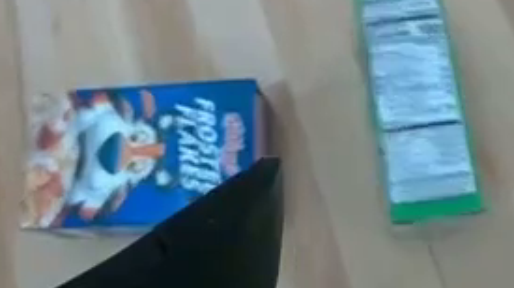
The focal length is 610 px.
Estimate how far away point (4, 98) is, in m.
0.369
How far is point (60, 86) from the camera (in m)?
0.369
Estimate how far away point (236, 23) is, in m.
0.374
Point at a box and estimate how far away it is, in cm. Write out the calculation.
Pixel: (137, 146)
Endpoints: (27, 164), (262, 151)
Span in the image = √((262 - 27)² + (164 - 151)²) = 235 px
Physical span ≈ 12.1 cm
Depth = focal length × physical span / span in the image = 610 × 12.1 / 235 = 31.4 cm
